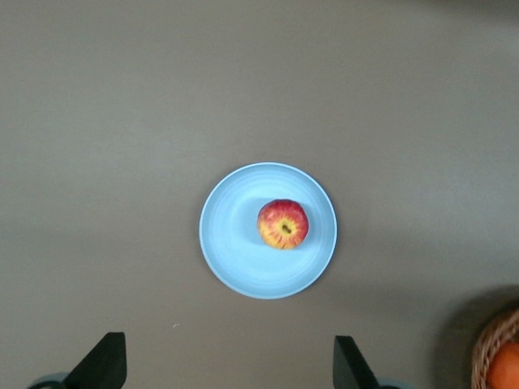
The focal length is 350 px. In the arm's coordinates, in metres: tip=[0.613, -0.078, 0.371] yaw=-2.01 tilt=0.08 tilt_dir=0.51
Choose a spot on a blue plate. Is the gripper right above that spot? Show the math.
Blue plate: at (260, 271)
Spot straight below the gripper: (261, 252)
Gap right in the picture ≈ -0.002 m
Gap up in the picture ≈ -0.027 m
Picture right, in the arm's axes = (cos(yaw), sin(yaw)) = (cos(-2.01), sin(-2.01)) = (-0.425, -0.905)
Picture up, in the arm's axes = (-sin(yaw), cos(yaw)) = (0.905, -0.425)
Move = gap right × picture right + gap up × picture up = -0.002 × (-0.425, -0.905) + (-0.027) × (0.905, -0.425) = (-0.024, 0.013) m
Goal = tip + move = (0.613, -0.078) + (-0.024, 0.013) = (0.589, -0.065) m
Distance to move = √((-0.024)² + 0.013²) = 0.027 m
Lined up (within 0.02 m)? 0.027 ≥ 0.02, so no
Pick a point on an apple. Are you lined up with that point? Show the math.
Apple: at (282, 220)
Spot straight below the gripper: (261, 252)
Gap right in the picture ≈ 0.032 m
Gap up in the picture ≈ 0.050 m
Picture right, in the arm's axes = (cos(yaw), sin(yaw)) = (cos(-2.01), sin(-2.01)) = (-0.425, -0.905)
Picture up, in the arm's axes = (-sin(yaw), cos(yaw)) = (0.905, -0.425)
Move = gap right × picture right + gap up × picture up = 0.032 × (-0.425, -0.905) + 0.050 × (0.905, -0.425) = (0.032, -0.050) m
Goal = tip + move = (0.613, -0.078) + (0.032, -0.050) = (0.645, -0.128) m
Distance to move = √(0.032² + (-0.050)²) = 0.059 m
Lined up (within 0.02 m)? 0.059 ≥ 0.02, so no
